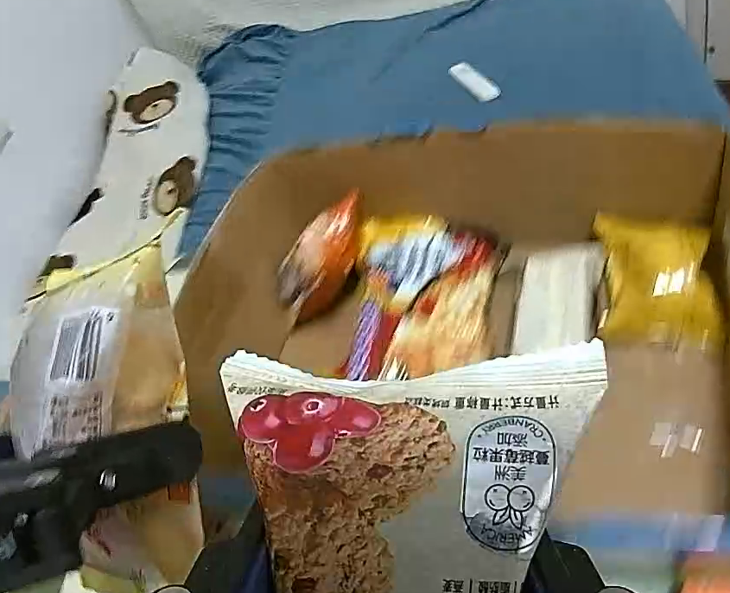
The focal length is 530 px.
Operator: Depth-wise, which is further back, pixel (637, 468) or pixel (14, 186)? Tell me briefly.
Robot: pixel (14, 186)
Operator: What's the distance from my viewpoint to the grey cranberry oat cookie pouch seen at (405, 508)? Tell me briefly. It may not be in the frame, in which case answer "N/A".
Robot: 0.086 m, roughly.
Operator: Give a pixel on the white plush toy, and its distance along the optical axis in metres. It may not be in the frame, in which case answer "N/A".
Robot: N/A
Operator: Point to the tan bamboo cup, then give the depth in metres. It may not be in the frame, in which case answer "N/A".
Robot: N/A
